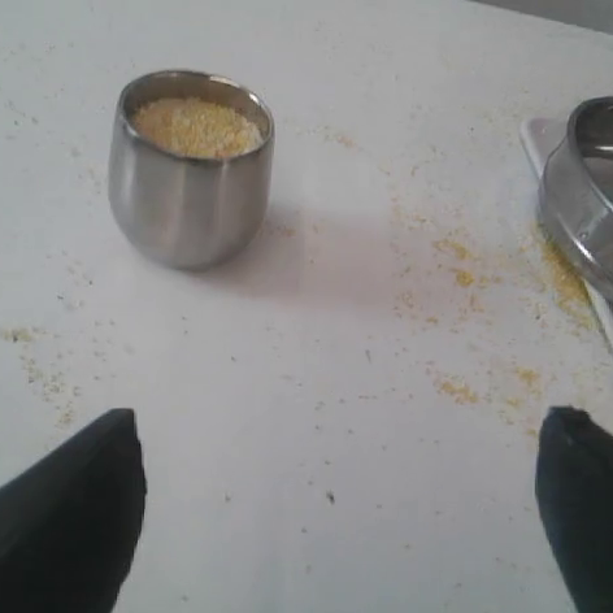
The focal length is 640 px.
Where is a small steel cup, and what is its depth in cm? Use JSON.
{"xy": [188, 213], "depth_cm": 27.3}
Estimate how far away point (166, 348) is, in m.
0.281
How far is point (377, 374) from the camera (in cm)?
30.1
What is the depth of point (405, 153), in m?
0.439
